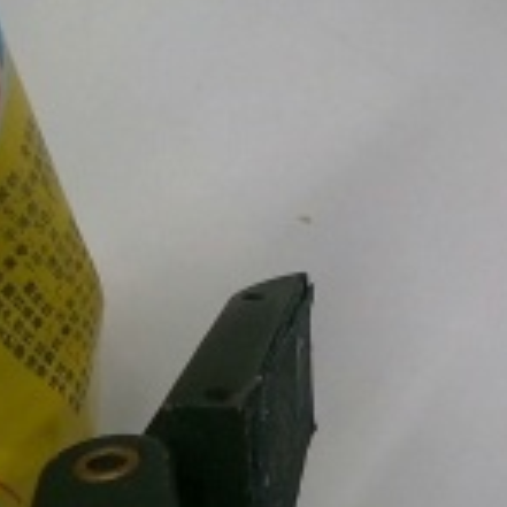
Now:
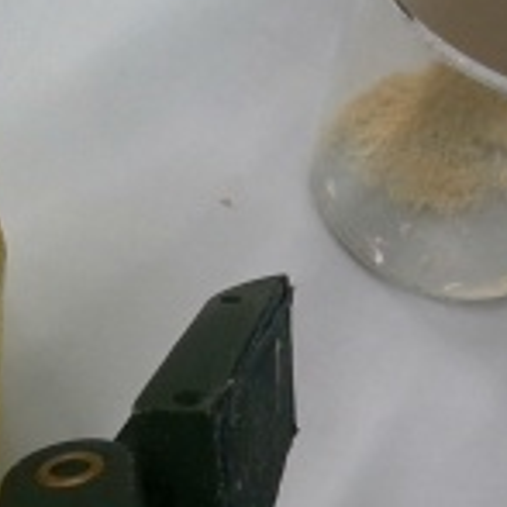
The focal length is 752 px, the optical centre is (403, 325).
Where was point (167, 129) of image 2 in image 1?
[245, 144]
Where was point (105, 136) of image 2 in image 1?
[184, 153]
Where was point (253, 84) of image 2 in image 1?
[330, 94]
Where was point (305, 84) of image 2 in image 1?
[382, 92]
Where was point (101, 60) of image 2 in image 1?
[179, 74]
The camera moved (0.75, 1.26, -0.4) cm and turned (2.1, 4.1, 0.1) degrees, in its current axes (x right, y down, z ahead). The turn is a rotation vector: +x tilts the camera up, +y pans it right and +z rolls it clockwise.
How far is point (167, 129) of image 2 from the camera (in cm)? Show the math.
In image 1: (245, 144)
Lens distortion: small
With the camera's turn undone = (245, 144) rotated by (-2.1, -4.1, -0.1) degrees = (189, 170)
Parallax in y = 170 - 129 = 41 px
Pixels from centre = 170 - 325 = -155 px
Depth = (focal length × move down - pixels from centre × move ahead) / parallax = (752 × 1.26 - (-155) × (-0.4)) / 41 = (947.52 - 62) / 41 = 885.52 / 41 = 21.6 cm
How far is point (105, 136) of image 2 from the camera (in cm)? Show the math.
In image 1: (184, 153)
Lens distortion: small
With the camera's turn undone = (184, 153) rotated by (-2.1, -4.1, -0.1) degrees = (126, 178)
Parallax in y = 178 - 136 = 42 px
Pixels from centre = 178 - 325 = -147 px
Depth = (focal length × move down - pixels from centre × move ahead) / parallax = (752 × 1.26 - (-147) × (-0.4)) / 42 = (947.52 - 58.8) / 42 = 888.72 / 42 = 21.2 cm
